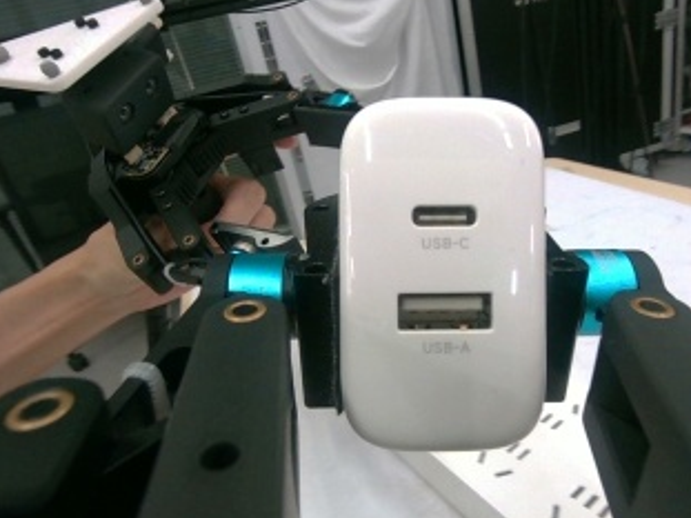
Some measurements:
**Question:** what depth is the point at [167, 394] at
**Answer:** ~0.073m

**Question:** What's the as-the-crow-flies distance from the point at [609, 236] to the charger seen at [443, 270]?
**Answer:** ~0.437m

